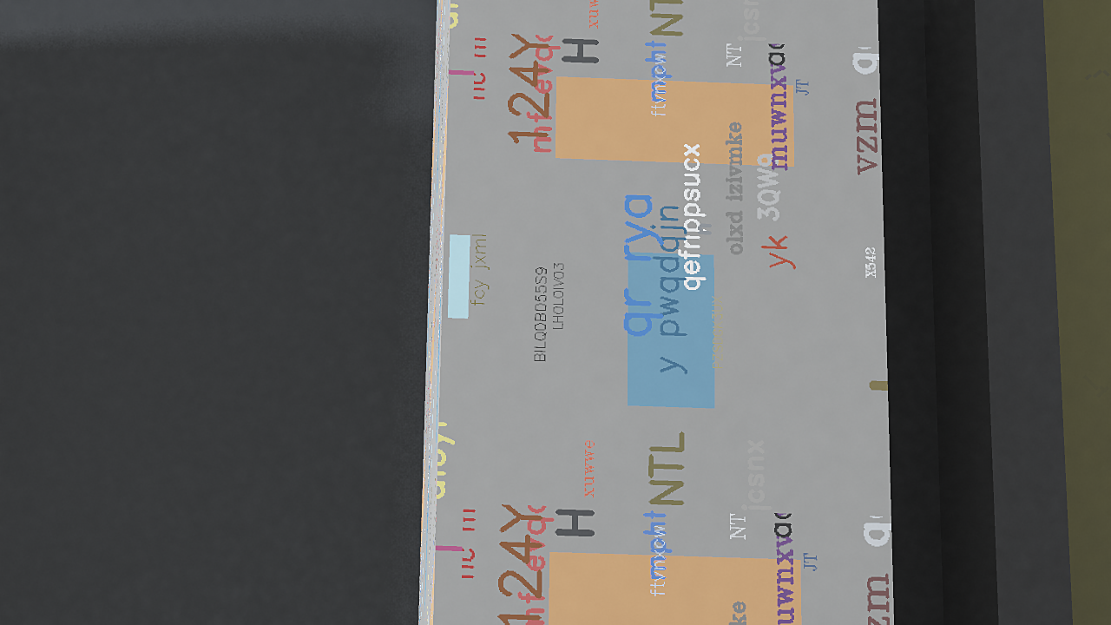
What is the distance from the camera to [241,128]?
69.1 centimetres

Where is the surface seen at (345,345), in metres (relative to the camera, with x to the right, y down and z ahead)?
(-0.040, 0.006, 0.673)

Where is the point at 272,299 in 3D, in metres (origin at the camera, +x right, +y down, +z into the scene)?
(-0.055, -0.003, 0.676)

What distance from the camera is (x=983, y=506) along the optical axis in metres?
0.598

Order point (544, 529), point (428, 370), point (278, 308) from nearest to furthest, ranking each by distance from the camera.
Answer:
point (544, 529) < point (428, 370) < point (278, 308)

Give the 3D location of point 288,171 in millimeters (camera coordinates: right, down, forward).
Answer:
(-52, -28, 687)

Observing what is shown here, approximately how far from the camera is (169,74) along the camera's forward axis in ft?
2.281

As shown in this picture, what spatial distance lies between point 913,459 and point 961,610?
4.6 centimetres

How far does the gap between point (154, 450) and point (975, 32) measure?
6.82 inches

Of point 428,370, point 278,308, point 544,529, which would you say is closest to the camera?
point 544,529

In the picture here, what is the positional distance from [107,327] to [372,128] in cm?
6.6

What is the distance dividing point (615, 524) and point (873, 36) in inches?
3.30

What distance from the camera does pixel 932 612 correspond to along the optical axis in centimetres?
65.3

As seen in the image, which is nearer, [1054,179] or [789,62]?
[789,62]

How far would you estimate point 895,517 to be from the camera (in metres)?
0.660

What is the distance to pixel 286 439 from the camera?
66.5cm

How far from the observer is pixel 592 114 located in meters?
0.495

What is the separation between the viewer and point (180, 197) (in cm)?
68.5

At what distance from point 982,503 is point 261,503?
14.1 centimetres

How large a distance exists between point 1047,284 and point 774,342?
0.426 ft

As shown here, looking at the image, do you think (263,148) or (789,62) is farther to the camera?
(263,148)

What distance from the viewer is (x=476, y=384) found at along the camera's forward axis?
1.569 ft
